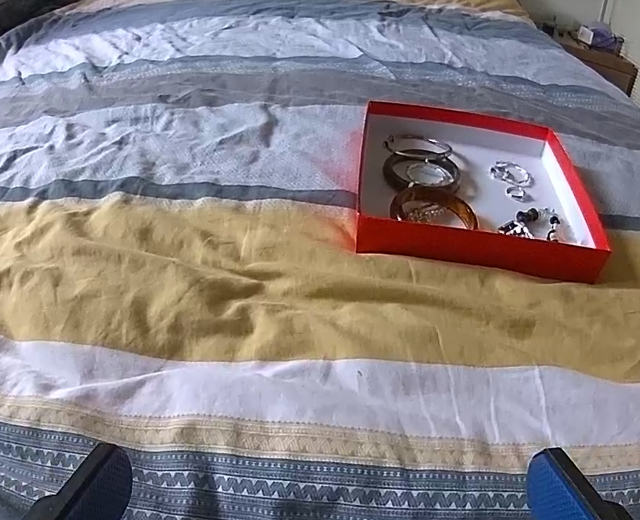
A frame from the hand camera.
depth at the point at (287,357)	27.2 centimetres.
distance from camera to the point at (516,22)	119.1 centimetres.
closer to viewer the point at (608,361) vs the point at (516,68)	The point at (608,361).
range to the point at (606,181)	44.4 centimetres.
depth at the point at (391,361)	26.6 centimetres.
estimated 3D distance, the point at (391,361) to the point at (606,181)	36.3 centimetres.
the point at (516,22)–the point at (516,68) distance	58.8 centimetres.
